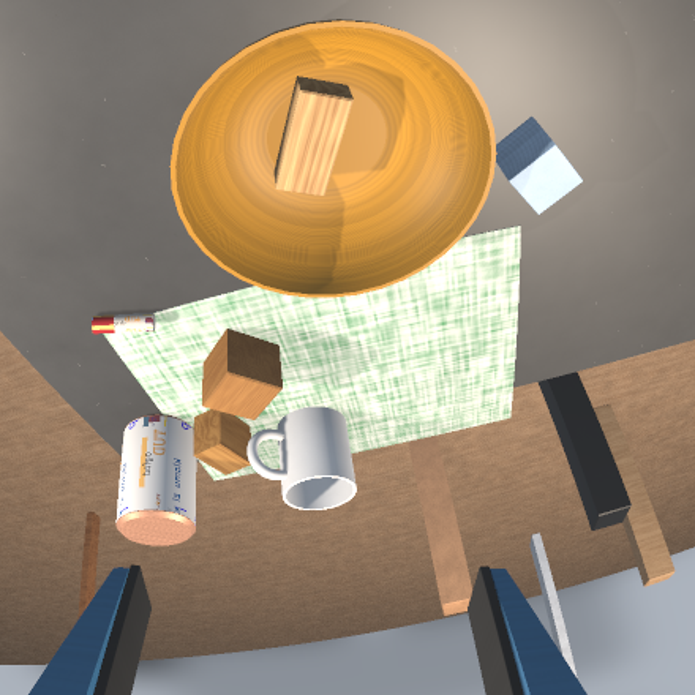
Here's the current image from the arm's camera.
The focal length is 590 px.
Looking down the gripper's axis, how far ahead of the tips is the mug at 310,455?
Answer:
35.5 centimetres
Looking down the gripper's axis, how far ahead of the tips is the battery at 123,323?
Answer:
32.8 centimetres
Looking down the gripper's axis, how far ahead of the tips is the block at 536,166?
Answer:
27.8 centimetres
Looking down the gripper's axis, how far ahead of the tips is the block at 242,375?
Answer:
31.6 centimetres
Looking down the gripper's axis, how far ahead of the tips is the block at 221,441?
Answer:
35.6 centimetres
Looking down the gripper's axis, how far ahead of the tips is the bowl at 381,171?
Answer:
31.0 centimetres
